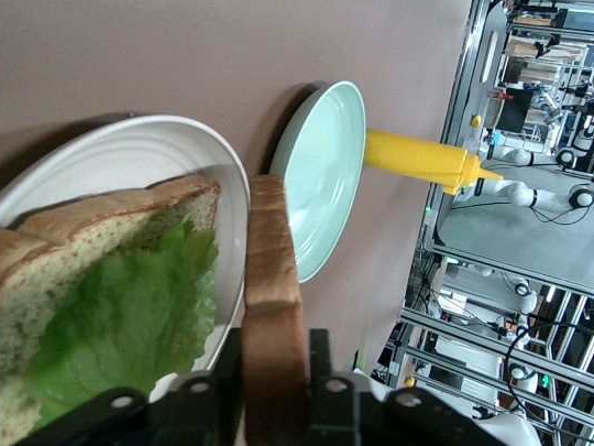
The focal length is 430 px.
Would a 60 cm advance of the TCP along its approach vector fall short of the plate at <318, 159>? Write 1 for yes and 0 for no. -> 0
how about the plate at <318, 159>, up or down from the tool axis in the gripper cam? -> up
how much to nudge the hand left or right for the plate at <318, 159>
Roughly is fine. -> 2 cm right
